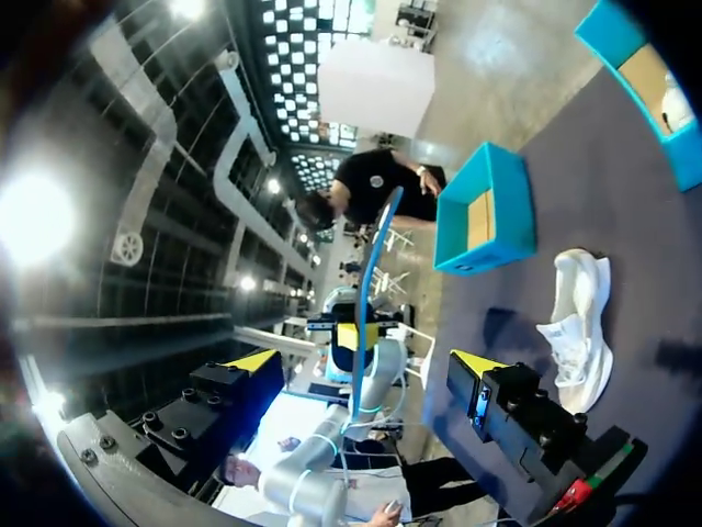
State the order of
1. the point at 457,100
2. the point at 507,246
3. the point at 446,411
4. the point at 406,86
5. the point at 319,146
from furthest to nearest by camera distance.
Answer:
the point at 319,146 → the point at 406,86 → the point at 457,100 → the point at 446,411 → the point at 507,246

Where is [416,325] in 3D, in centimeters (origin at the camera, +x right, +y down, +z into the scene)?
(80.4, 89.7, 360.4)

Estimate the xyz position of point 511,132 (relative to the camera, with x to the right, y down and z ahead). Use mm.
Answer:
(1347, -1278, 1547)

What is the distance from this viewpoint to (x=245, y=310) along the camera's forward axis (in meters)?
6.582

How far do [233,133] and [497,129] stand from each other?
576.3 cm

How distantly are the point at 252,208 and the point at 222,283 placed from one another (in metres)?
2.448

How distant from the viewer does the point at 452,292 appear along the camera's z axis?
0.904 m

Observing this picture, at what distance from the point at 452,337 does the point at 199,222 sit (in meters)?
5.579

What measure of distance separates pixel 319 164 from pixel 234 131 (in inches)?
128.14

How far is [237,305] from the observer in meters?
6.191

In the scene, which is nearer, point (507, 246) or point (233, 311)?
point (507, 246)

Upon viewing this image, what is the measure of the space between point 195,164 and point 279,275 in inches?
188.65

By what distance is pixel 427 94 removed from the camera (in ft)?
13.798

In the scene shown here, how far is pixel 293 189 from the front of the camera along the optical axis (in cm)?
763.7

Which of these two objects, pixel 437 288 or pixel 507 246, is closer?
pixel 507 246

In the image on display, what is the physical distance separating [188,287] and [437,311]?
5.227 m

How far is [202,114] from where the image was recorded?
3.113 meters

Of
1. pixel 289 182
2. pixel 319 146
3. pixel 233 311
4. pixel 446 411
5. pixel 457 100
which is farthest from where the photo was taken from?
pixel 289 182

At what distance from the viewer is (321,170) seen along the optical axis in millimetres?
7252

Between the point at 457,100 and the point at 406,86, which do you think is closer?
the point at 457,100

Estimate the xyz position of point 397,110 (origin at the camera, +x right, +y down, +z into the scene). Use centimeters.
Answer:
(78.3, -401.6, 477.7)

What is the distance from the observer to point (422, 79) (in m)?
3.863

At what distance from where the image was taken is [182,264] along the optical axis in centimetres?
392.9
